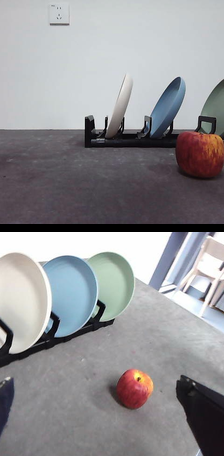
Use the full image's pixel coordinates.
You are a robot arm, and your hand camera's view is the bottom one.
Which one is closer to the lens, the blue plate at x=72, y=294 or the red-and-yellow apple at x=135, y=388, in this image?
The red-and-yellow apple, by the look of it.
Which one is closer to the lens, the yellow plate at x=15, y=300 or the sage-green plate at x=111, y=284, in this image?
The yellow plate, by the look of it.
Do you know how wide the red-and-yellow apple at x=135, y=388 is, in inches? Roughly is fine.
3in, roughly.
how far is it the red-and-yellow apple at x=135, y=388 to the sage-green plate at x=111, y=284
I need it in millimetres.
Straight line: 337mm.
